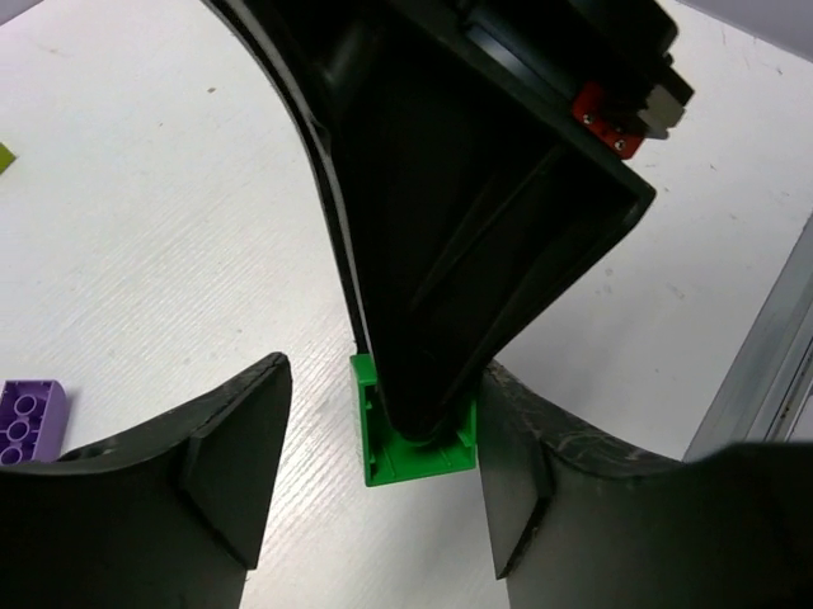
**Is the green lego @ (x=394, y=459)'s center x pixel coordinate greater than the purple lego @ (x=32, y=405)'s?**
yes

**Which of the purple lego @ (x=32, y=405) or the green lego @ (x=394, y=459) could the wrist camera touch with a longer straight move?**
the purple lego

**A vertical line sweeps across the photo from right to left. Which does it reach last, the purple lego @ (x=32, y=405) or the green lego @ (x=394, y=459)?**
the purple lego

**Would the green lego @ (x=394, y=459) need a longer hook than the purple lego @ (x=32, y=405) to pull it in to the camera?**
no

